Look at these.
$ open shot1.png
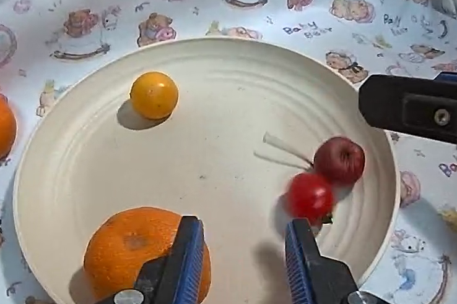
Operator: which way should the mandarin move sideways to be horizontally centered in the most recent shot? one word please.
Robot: Right
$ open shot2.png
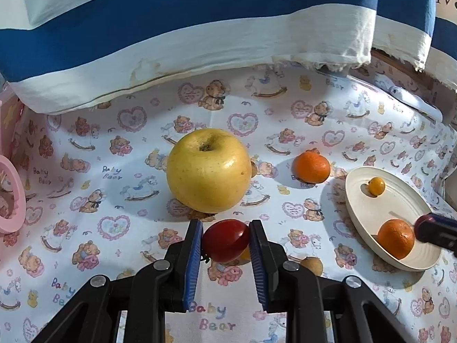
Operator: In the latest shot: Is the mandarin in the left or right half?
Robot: Right
